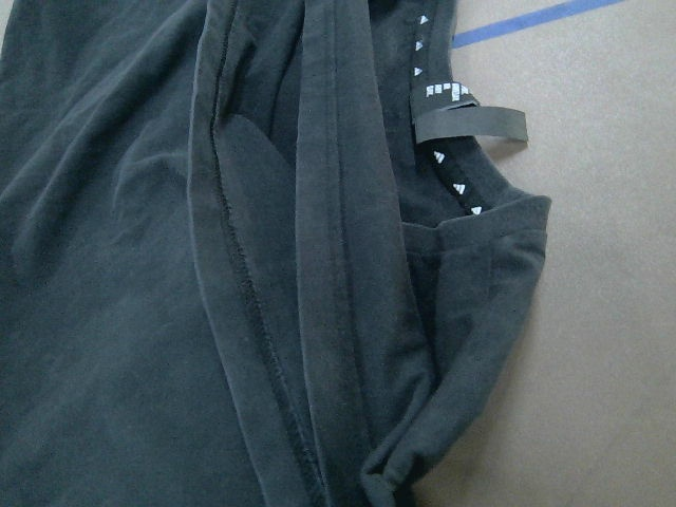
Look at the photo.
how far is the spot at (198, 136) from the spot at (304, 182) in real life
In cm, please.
Around 8.5 cm

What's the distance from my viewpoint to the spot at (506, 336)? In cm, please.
Around 18.8 cm

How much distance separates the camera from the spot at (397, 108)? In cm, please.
Around 25.5 cm

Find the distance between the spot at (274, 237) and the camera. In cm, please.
Around 24.6 cm

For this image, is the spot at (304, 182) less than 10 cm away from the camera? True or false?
False

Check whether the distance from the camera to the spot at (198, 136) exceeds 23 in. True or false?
False

